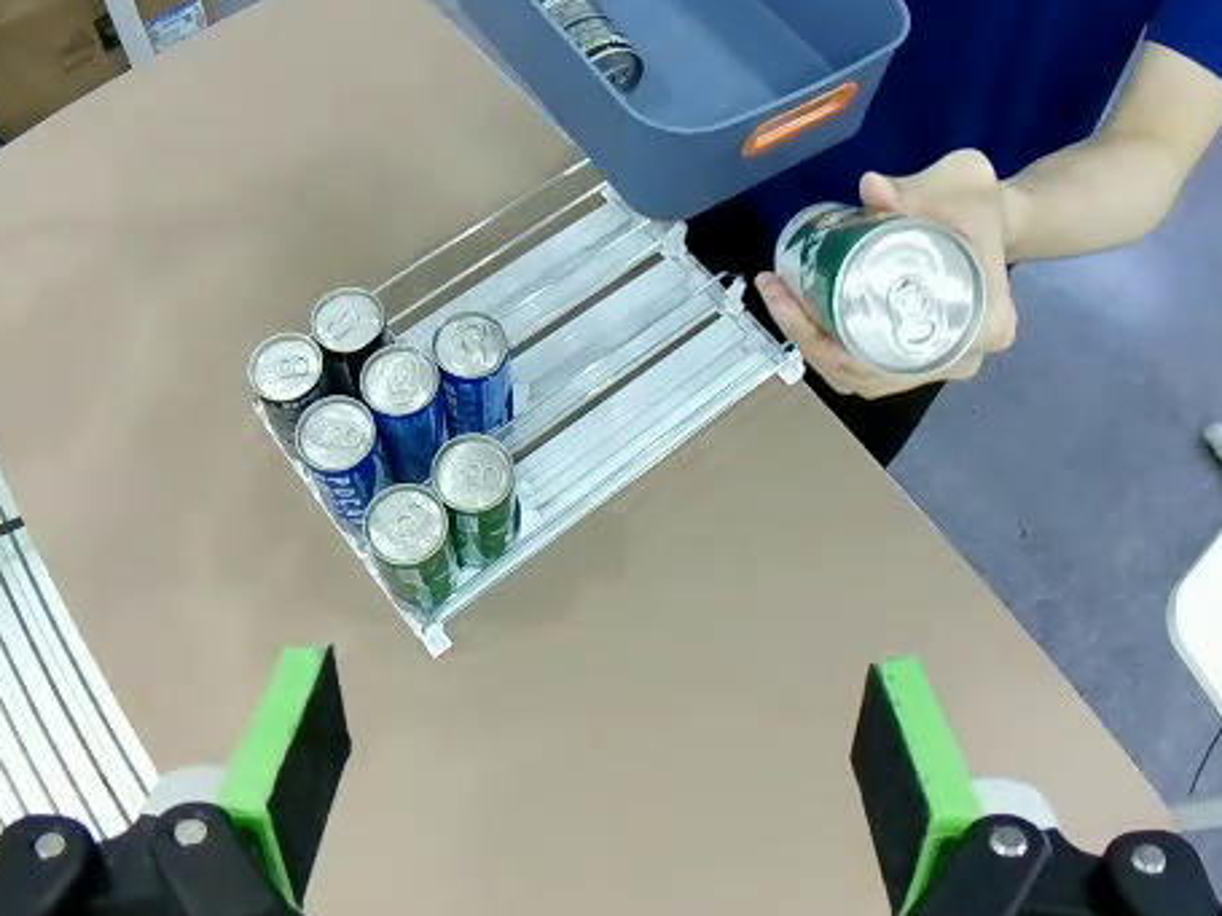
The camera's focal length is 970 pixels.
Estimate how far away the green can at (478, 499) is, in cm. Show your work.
Physical size ≈ 4.3 cm
Endpoints: (448, 509), (514, 488)
Size in pixels = sqrt((514 - 448)^2 + (509 - 488)^2) = 69 px
Depth = focal length * physical size / size in pixels = 970 * 4.3 / 69 = 60.4 cm
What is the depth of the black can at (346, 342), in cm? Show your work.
Physical size ≈ 4.4 cm
Endpoints: (324, 352), (384, 328)
Size in pixels = sqrt((384 - 324)^2 + (352 - 328)^2) = 65 px
Depth = focal length * physical size / size in pixels = 970 * 4.4 / 65 = 65.7 cm
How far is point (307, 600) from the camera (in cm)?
69.5
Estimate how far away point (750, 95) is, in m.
0.589
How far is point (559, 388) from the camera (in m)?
0.773
